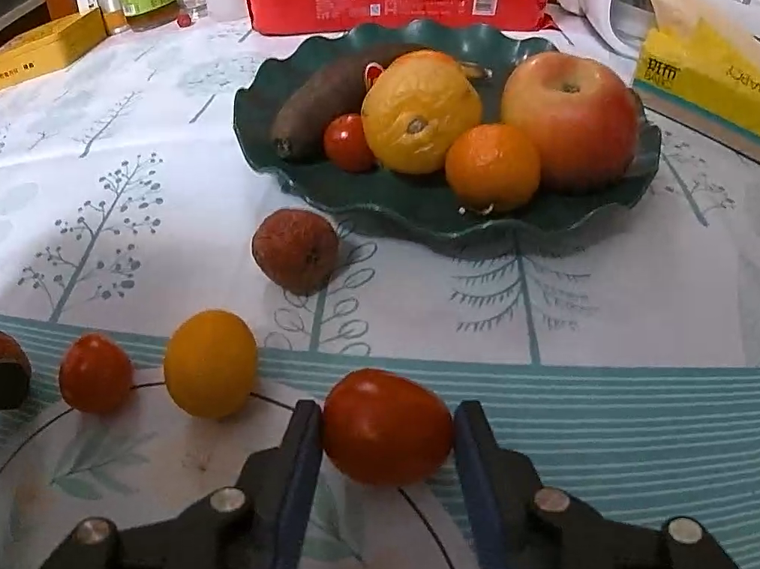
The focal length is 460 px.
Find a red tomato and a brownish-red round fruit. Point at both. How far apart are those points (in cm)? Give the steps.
Red tomato: at (95, 367), depth ~ 13.4 cm
Brownish-red round fruit: at (295, 246), depth ~ 16.3 cm
Offset across the image ~ 8.0 cm
Depth offset = 16.3 - 13.4 = 2.9 cm
Distance = sqrt(offset across the image**2 + depth offset**2) = sqrt(8.0**2 + 2.9**2) = 8.5 cm
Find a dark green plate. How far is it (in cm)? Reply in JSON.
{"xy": [421, 205], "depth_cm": 19.7}
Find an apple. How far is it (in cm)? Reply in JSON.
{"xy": [571, 103], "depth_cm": 17.6}
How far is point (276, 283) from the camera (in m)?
0.184
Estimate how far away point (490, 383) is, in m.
0.155
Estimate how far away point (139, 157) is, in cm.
25.0
